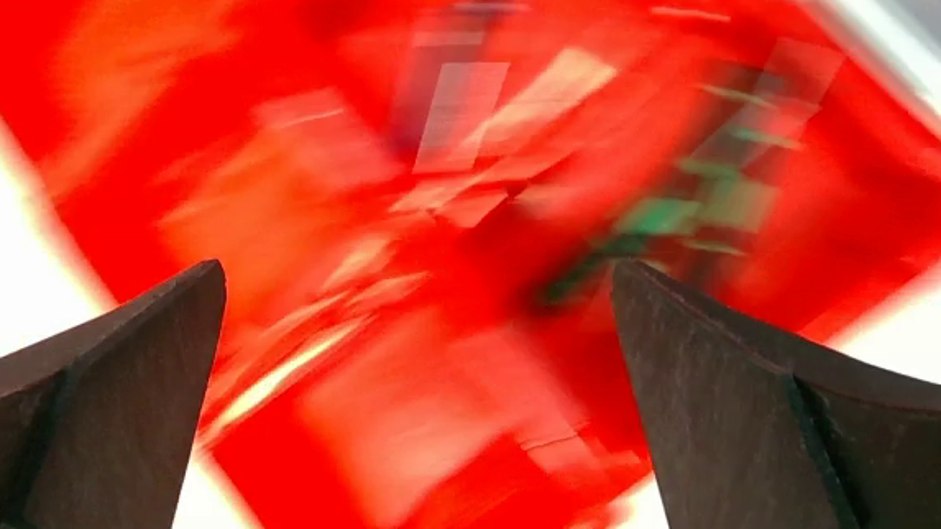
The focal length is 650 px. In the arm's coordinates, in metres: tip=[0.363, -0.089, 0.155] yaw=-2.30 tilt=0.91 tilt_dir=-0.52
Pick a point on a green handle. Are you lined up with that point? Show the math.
Green handle: at (662, 216)
Spot straight below the gripper: (486, 249)
Gap right in the image ≈ 0.071 m
Gap up in the image ≈ 0.011 m
Image right, in the arm's axes = (cos(yaw), sin(yaw)) = (cos(-2.30), sin(-2.30)) = (-0.666, -0.746)
Image up, in the arm's axes = (-sin(yaw), cos(yaw)) = (0.746, -0.666)
Move = gap right × image right + gap up × image up = 0.071 × (-0.666, -0.746) + 0.011 × (0.746, -0.666) = (-0.039, -0.060) m
Target = tip + move = (0.363, -0.089) + (-0.039, -0.060) = (0.324, -0.149) m
Length of the move = √((-0.039)² + (-0.060)²) = 0.072 m
Lined up (within 0.02 m)? 0.072 ≥ 0.02, so no
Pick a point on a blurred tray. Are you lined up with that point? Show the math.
Blurred tray: at (383, 191)
Spot straight below the gripper: (486, 249)
Gap right in the image ≈ -0.039 m
Gap up in the image ≈ 0.023 m
Image right, in the arm's axes = (cos(yaw), sin(yaw)) = (cos(-2.30), sin(-2.30)) = (-0.666, -0.746)
Image up, in the arm's axes = (-sin(yaw), cos(yaw)) = (0.746, -0.666)
Move = gap right × image right + gap up × image up = -0.039 × (-0.666, -0.746) + 0.023 × (0.746, -0.666) = (0.043, 0.014) m
Target = tip + move = (0.363, -0.089) + (0.043, 0.014) = (0.406, -0.075) m
Length of the move = √(0.043² + 0.014²) = 0.045 m
Lined up (within 0.02 m)? 0.045 ≥ 0.02, so no
